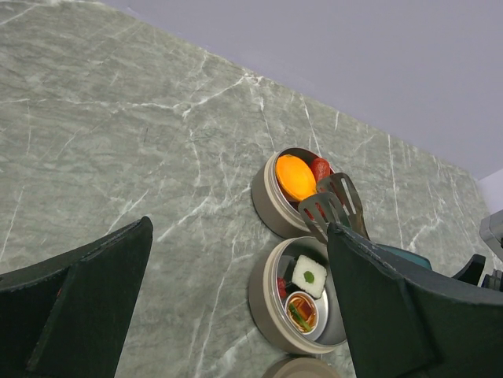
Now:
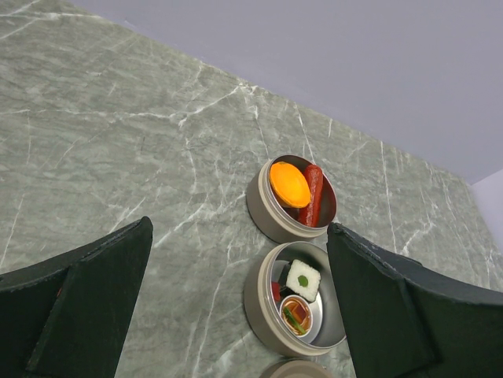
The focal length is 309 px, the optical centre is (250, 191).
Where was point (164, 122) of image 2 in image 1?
[168, 113]
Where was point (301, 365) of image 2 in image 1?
[306, 363]
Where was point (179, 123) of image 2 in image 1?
[183, 114]
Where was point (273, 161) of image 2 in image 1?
[279, 154]
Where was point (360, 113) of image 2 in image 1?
[368, 105]
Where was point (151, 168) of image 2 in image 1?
[154, 160]
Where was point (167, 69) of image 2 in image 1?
[170, 58]
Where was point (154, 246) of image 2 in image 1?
[157, 240]
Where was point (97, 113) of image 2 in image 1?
[98, 102]
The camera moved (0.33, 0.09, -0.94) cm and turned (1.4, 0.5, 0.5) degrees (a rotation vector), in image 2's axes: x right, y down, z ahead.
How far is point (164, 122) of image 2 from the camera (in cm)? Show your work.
Same point in image 1: (168, 113)
Lens distortion: small
Without the rotation = (168, 113) rotated by (-1.4, -0.5, -0.5) degrees = (165, 122)
Disparity in x = 165 − 164 = 1 px, too small to triangulate
Depth ≈ 40.6 cm
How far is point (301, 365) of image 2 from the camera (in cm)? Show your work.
Same point in image 1: (306, 363)
Lens distortion: small
Without the rotation = (306, 363) rotated by (-1.4, -0.5, -0.5) degrees = (306, 372)
Disparity in y = 372 − 365 = 7 px, too small to triangulate
Depth ≈ 30.9 cm
